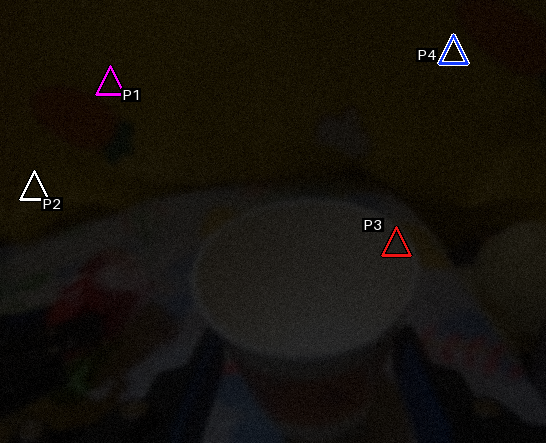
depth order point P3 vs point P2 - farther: point P2
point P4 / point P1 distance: 416mm
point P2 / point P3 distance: 484mm
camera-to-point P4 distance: 359mm
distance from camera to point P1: 413mm
